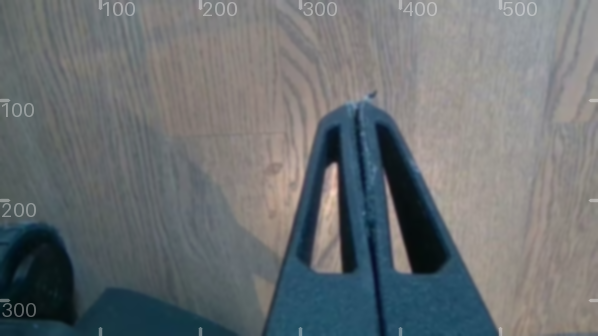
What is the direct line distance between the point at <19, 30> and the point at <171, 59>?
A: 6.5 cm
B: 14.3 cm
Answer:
B
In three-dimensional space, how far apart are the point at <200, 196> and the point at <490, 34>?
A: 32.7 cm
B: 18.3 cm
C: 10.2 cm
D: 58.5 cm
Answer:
A
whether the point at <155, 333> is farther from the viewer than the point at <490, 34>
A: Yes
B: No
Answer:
A
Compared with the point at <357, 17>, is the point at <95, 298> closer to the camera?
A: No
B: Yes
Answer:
A
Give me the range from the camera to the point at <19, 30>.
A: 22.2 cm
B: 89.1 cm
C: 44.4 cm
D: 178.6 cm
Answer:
C
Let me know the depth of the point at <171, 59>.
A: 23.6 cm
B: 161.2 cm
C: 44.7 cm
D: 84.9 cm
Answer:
C
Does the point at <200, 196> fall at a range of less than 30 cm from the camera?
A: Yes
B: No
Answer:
B
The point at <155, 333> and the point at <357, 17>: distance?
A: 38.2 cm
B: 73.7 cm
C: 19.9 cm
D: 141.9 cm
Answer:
A
